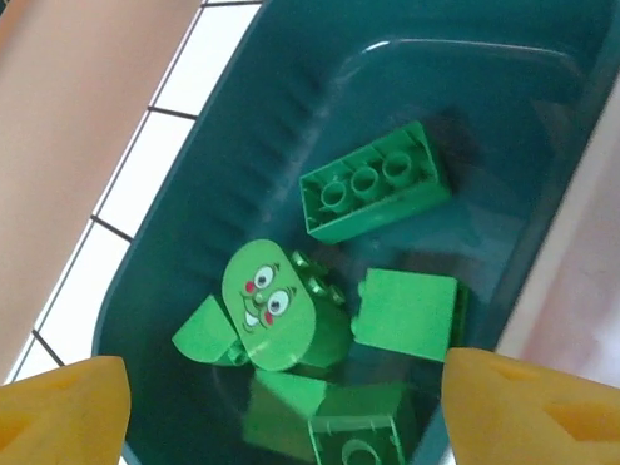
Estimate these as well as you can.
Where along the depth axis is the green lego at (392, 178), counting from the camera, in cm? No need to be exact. 21 cm
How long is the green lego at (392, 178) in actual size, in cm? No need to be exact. 6 cm
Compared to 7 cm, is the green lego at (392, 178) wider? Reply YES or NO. NO
